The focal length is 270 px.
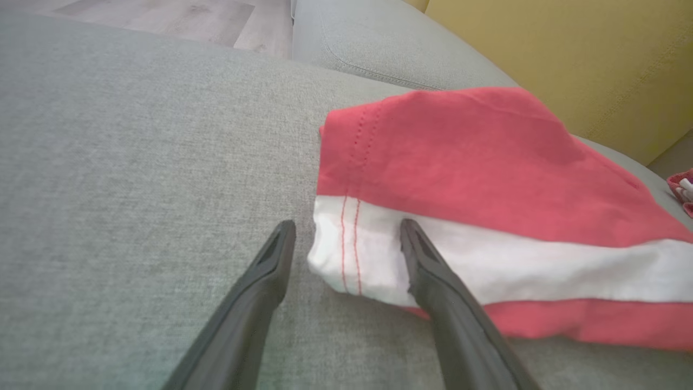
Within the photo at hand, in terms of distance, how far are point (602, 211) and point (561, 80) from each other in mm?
692

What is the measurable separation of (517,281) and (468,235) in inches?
0.98

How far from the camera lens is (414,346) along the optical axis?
0.097m

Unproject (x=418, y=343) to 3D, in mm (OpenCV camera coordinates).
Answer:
(27, 51, 98)

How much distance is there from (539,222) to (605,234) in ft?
0.131

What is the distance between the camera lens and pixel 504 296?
0.332ft

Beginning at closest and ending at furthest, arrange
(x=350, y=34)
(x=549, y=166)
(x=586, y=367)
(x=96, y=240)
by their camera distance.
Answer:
(x=96, y=240), (x=586, y=367), (x=549, y=166), (x=350, y=34)

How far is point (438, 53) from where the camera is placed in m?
0.560

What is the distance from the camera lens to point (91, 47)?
7.01 inches

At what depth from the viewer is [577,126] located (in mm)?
589

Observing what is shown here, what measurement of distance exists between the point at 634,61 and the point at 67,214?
2.742ft

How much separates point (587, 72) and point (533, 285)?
2.422 feet

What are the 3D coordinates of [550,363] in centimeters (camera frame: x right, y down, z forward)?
(8.6, 6.6, 10.8)

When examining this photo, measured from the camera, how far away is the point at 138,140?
125 mm

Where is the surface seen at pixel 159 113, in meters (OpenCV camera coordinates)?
(-0.103, -0.051, 0.142)

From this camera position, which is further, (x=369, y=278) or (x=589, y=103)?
(x=589, y=103)

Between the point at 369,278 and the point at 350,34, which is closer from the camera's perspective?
the point at 369,278

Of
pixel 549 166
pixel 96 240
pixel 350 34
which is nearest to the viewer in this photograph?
pixel 96 240

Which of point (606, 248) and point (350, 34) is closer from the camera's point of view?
point (606, 248)

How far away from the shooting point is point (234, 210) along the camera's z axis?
113mm

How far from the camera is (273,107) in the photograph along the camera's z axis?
0.177 metres

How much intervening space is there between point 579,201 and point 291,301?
15.5 cm

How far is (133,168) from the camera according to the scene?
0.113 meters
